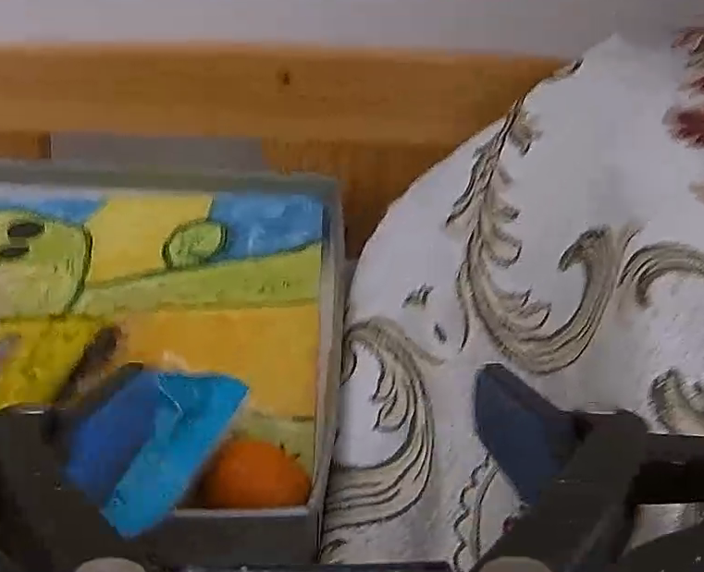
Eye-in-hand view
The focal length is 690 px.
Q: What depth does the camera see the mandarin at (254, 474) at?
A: It's 20.4 cm away.
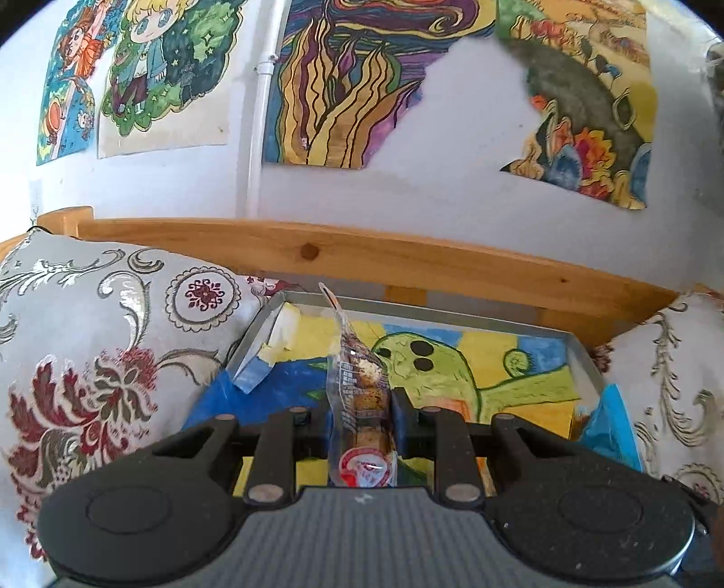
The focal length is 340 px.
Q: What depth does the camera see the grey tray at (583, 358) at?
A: It's 32.3 cm away.
